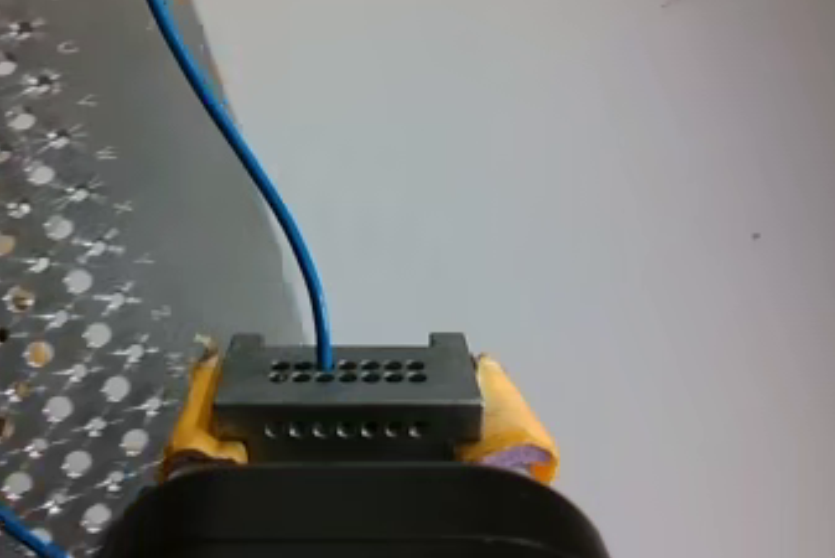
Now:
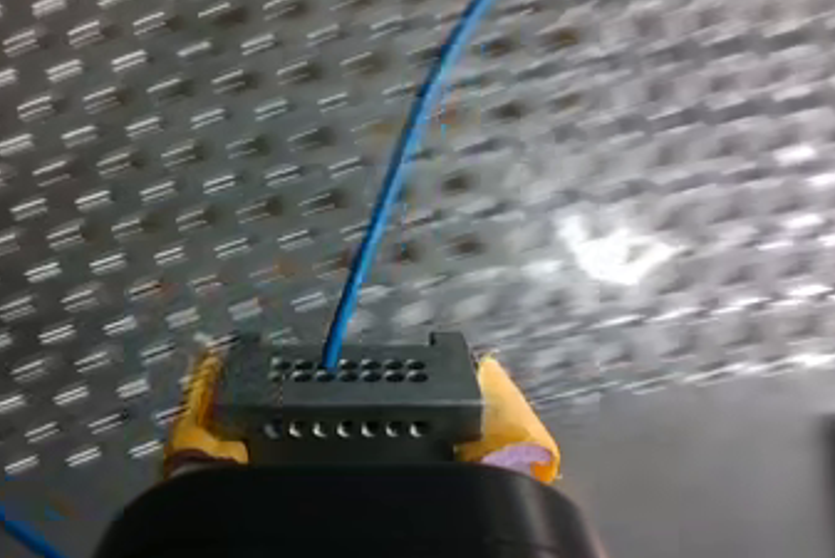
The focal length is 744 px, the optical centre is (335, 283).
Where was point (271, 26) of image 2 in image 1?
out of view
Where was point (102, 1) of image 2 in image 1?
out of view
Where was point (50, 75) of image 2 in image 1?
out of view
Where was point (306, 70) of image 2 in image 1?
out of view
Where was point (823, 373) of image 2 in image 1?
out of view
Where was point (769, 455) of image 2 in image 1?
out of view
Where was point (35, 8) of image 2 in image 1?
out of view
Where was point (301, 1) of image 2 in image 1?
out of view
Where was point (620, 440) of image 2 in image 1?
out of view
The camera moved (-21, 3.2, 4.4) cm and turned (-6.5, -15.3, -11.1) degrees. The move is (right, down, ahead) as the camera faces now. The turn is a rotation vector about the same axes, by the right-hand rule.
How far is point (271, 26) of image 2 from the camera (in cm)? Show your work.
In image 1: out of view, so can't triangulate
Estimated depth ≈ 22.7 cm
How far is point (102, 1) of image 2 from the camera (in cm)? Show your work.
In image 1: out of view, so can't triangulate
Estimated depth ≈ 22.6 cm
